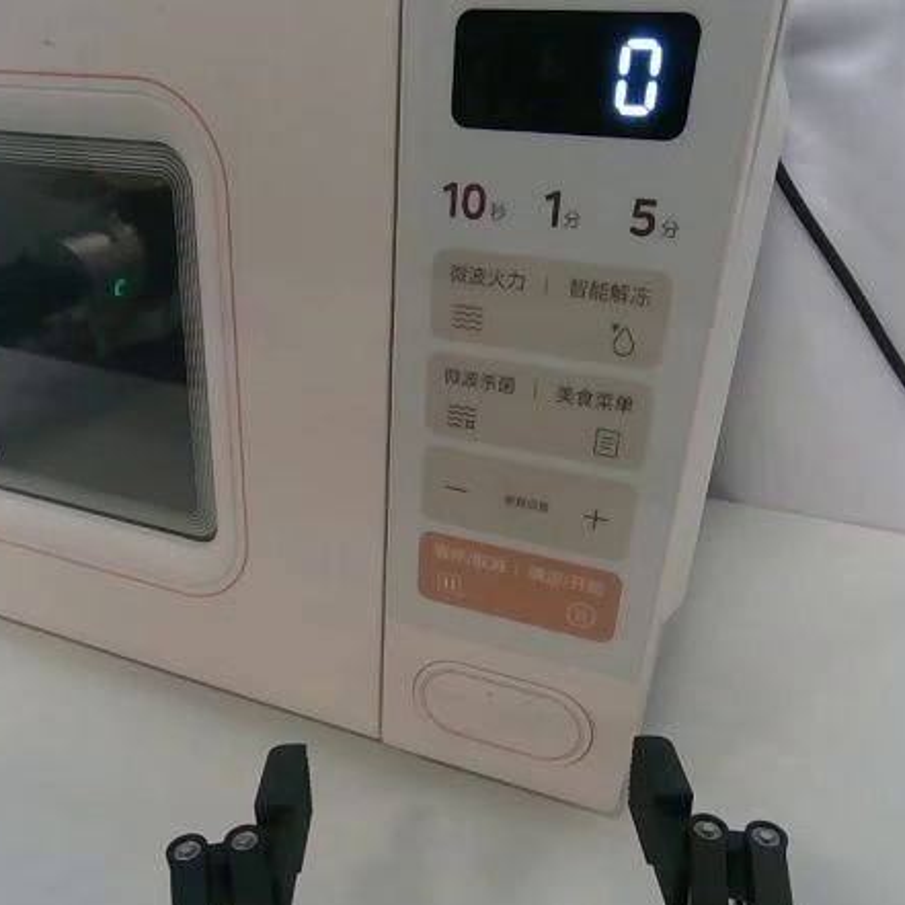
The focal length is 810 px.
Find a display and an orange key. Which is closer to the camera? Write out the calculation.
Display: at (577, 72), depth ≈ 17.2 cm
Orange key: at (520, 587), depth ≈ 22.8 cm
Compare the depths: 17.2 < 22.8
Answer: display
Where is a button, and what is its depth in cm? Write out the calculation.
Location: (501, 717)
Endpoints: (416, 686), (591, 739)
Span in the image = √((591 − 416)² + (739 − 686)²) = 183 px
Physical span ≈ 5.6 cm
Depth = focal length × physical span ÷ span in the image = 810 × 5.6 ÷ 183 = 24.8 cm
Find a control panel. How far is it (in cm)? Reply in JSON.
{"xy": [546, 390], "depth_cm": 20.3}
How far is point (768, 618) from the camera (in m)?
0.377
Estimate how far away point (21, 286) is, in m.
0.261
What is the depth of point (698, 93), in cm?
16.5
